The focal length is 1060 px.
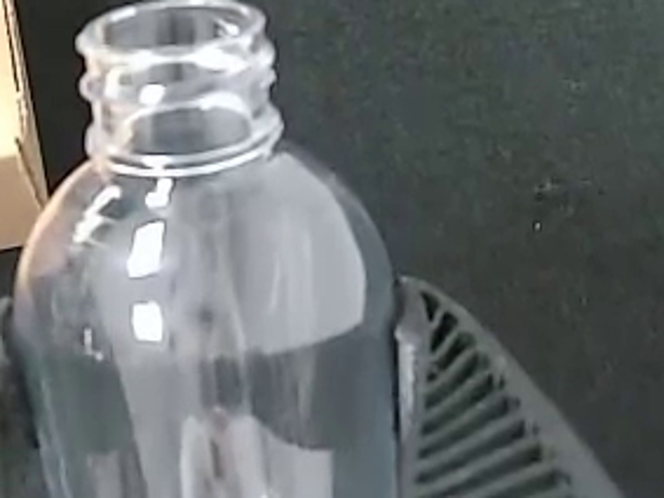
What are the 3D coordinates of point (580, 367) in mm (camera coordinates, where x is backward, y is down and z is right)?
(-260, 28, 59)

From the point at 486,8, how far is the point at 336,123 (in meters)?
0.055

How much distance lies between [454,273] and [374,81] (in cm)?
5.7

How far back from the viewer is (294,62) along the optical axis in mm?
284

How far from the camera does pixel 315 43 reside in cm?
28.7

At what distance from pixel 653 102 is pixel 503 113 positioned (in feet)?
0.130

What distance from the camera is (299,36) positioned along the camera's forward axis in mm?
287

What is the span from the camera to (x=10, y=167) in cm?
22.2

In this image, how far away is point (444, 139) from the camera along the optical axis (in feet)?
0.916

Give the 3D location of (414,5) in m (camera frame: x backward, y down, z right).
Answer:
(-0.293, -0.067, 0.023)

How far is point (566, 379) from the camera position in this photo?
0.259 m

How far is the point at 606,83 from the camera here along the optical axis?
0.288 metres

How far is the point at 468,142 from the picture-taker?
0.916 ft

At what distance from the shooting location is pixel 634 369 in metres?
0.261

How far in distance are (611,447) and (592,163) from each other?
72mm

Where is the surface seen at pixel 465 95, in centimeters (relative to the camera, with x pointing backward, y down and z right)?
(-28.4, -4.1, 3.5)
